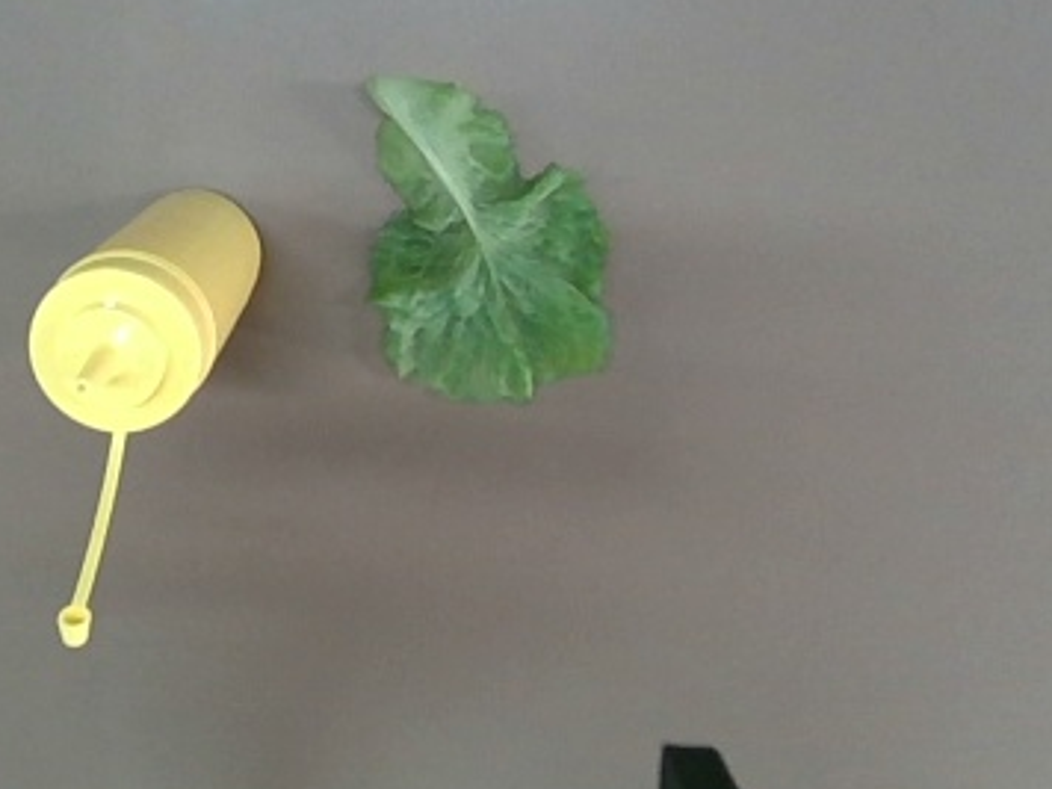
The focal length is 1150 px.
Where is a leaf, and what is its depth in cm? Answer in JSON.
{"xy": [492, 267], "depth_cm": 54.7}
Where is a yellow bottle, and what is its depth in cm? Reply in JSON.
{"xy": [128, 332], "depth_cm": 39.5}
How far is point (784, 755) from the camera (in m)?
0.643
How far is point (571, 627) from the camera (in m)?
0.620
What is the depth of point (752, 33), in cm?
52.8
